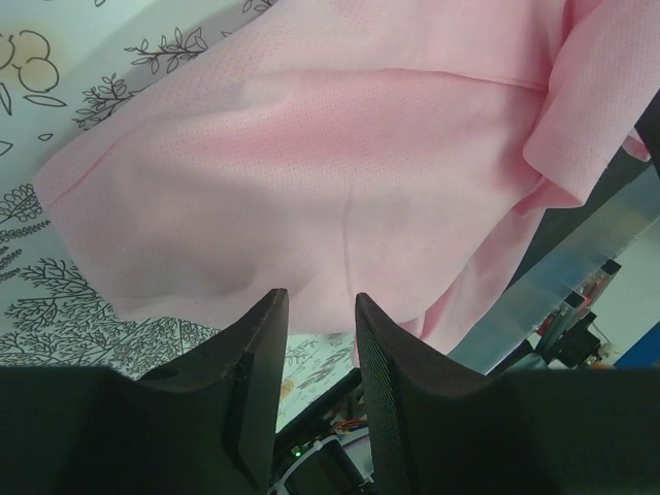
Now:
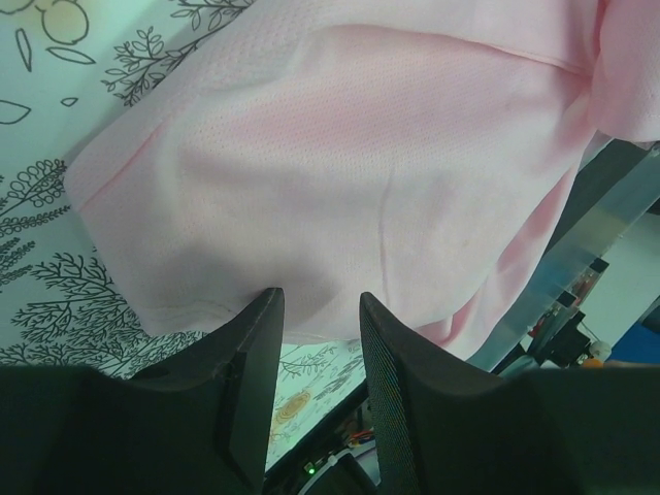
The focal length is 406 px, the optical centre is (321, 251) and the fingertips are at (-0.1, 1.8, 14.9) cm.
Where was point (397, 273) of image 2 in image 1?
[361, 276]
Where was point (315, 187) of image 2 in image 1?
[275, 198]
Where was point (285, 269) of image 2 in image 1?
[249, 269]
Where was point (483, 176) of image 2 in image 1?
[445, 190]
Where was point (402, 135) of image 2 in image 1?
[362, 154]
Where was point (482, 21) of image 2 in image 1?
[437, 53]
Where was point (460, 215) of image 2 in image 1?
[423, 224]
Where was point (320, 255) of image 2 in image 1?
[284, 261]
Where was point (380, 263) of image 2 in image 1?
[344, 267]
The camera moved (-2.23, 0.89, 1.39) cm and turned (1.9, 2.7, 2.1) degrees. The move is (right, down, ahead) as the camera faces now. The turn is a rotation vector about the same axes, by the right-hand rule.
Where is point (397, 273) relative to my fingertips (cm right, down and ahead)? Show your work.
In image 1: (361, 276)
Lens distortion: small
With the camera's turn undone = (361, 276) rotated by (-1.9, -2.7, -2.1) degrees = (343, 288)
Shift in x = 343 − 397 = -54 px
Pixels from centre = 343 − 321 = 22 px
Depth = (focal length × move right − pixels from centre × move ahead) ÷ shift = (406 × (-2.23) − 22 × 1.39) ÷ (-54) = (-905.38 − 30.58) ÷ (-54) = -935.96 ÷ (-54) = 17.3 cm
Right of the camera = (x − centre x) × depth ÷ focal length = (397 − 321) × 17.3 ÷ 406 = 3.2 cm
Down from the camera = (y − centre y) × depth ÷ focal length = (273 − 251) × 17.3 ÷ 406 = 0.9 cm
Offset = (right, down, depth) − fingertips = (3.2, 0.9, 17.3) − (-0.1, 1.8, 14.9) = (3.3, -0.9, 2.4) cm
Between the fingers? no
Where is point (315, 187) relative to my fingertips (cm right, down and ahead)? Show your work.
In image 1: (275, 198)
Lens distortion: small
With the camera's turn undone = (275, 198) rotated by (-1.9, -2.7, -2.1) degrees = (254, 213)
Shift in x = 254 − 315 = -61 px
Pixels from centre = 254 − 321 = -67 px
Depth = (focal length × move right − pixels from centre × move ahead) ÷ shift = (406 × (-2.23) − (-67) × 1.39) ÷ (-61) = (-905.38 − (-93.13)) ÷ (-61) = -812.25 ÷ (-61) = 13.3 cm
Right of the camera = (x − centre x) × depth ÷ focal length = (315 − 321) × 13.3 ÷ 406 = -0.2 cm
Down from the camera = (y − centre y) × depth ÷ focal length = (187 − 251) × 13.3 ÷ 406 = -2.1 cm
Offset = (right, down, depth) − fingertips = (-0.2, -2.1, 13.3) − (-0.1, 1.8, 14.9) = (-0.1, -3.9, -1.6) cm
Between the fingers? no
